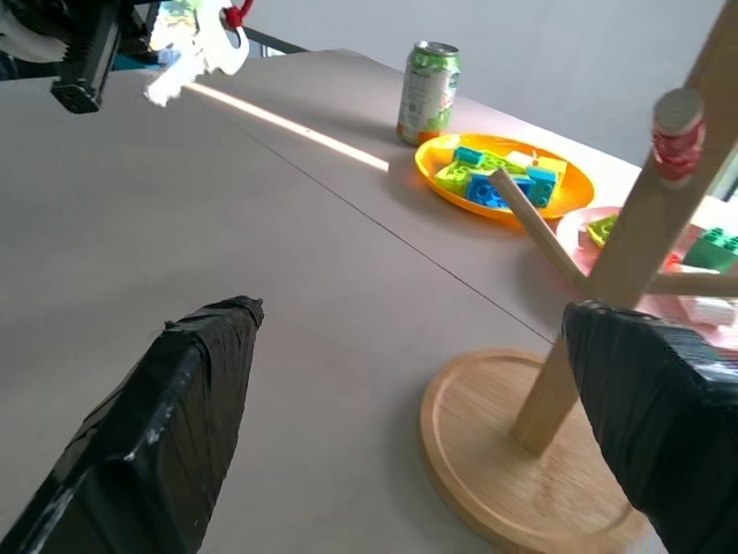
Q1. What is the range offset of the spot at pixel (262, 167) behind the spot at pixel (722, 233)?
A1. 11 cm

Q2. Where along the depth axis is the spot at pixel (316, 119), counting from the camera?
A2. 61 cm

Q3. What's the depth of the spot at pixel (333, 404) in this frame?
A3. 26 cm

Q4. Is the spot at pixel (522, 472) or the spot at pixel (599, 404) the nearer one?
A4. the spot at pixel (599, 404)

Q5. How much distance separates the camera from the spot at pixel (367, 256)?
A5. 38 cm

